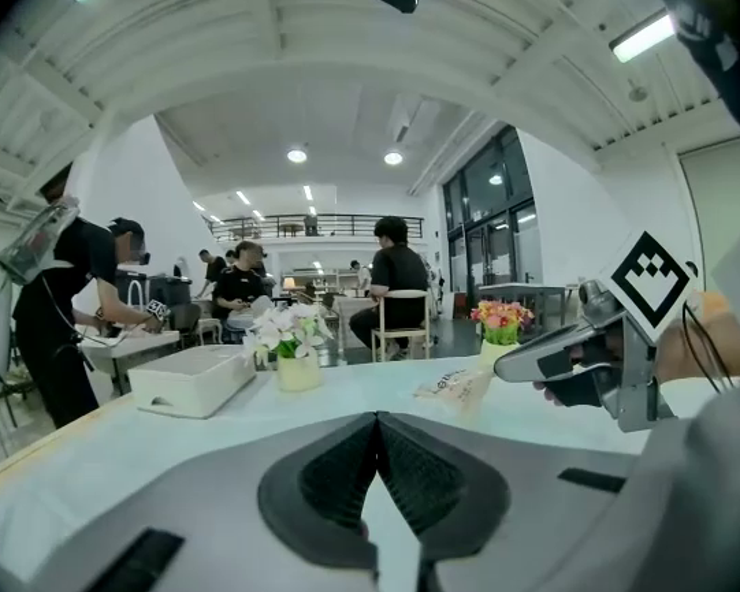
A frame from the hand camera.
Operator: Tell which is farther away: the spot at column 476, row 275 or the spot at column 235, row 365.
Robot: The spot at column 476, row 275.
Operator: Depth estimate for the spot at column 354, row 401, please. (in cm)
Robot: 36 centimetres.
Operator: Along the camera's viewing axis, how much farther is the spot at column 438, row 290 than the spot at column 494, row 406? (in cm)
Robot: 580 centimetres.
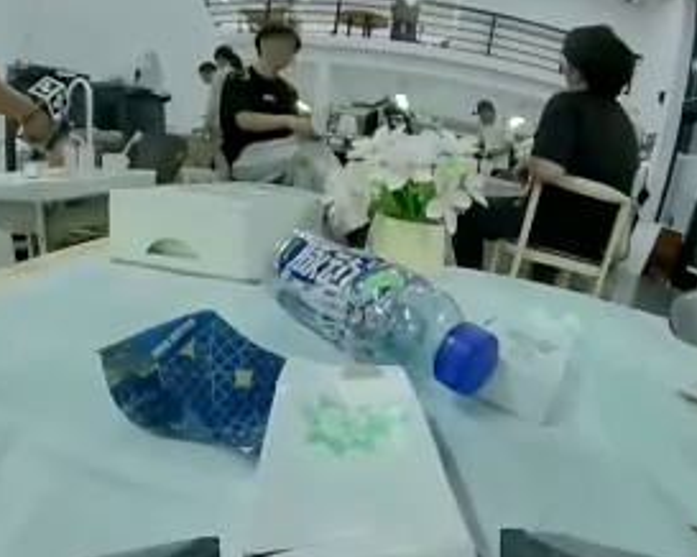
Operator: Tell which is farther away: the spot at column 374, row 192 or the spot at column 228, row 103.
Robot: The spot at column 228, row 103.
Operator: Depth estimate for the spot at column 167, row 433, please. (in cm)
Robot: 16 centimetres.
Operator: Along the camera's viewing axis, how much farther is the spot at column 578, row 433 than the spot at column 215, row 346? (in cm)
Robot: 3 centimetres.
